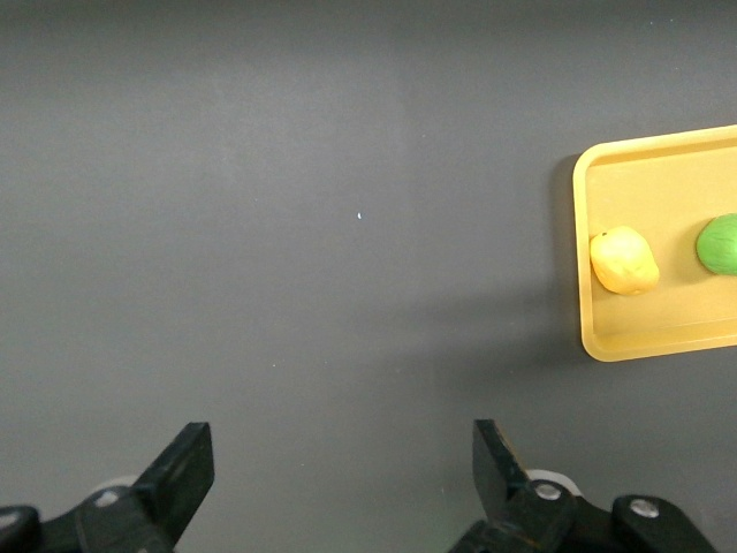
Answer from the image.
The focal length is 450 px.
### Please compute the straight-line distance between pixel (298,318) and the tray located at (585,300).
~35.4 cm.

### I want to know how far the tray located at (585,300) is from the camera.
~54.1 cm.

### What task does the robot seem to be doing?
Possibly picking or placing produce

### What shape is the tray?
It looks like a rectangle with rounded corners.

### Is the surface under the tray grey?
Yes, it is grey.

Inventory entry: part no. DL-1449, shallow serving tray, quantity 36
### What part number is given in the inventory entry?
DL-1449

